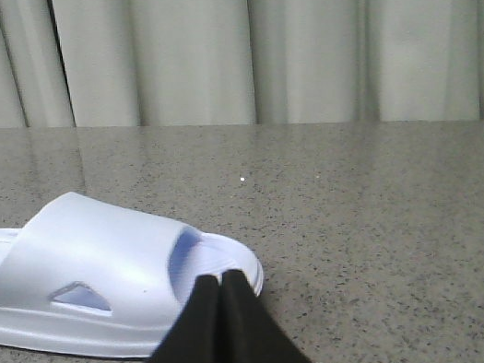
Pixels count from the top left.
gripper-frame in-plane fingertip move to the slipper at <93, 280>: left: 6.2 cm, then down: 5.2 cm
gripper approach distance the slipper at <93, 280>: 9.3 cm
